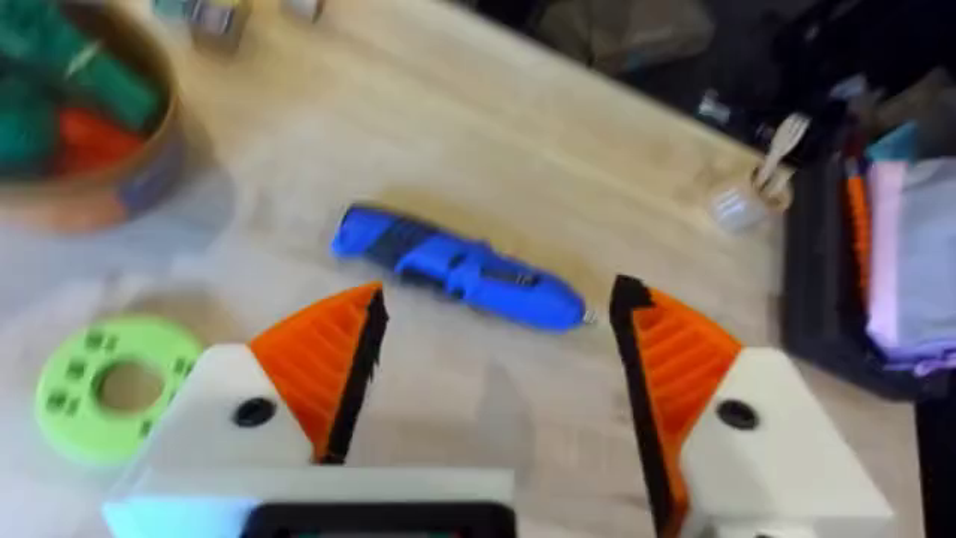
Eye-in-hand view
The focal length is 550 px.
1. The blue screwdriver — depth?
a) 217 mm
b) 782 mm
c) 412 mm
c
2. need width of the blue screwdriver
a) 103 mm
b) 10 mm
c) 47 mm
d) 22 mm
c
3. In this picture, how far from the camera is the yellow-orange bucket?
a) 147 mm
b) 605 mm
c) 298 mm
c
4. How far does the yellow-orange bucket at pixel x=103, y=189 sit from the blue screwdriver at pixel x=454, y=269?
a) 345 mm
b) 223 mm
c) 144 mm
b
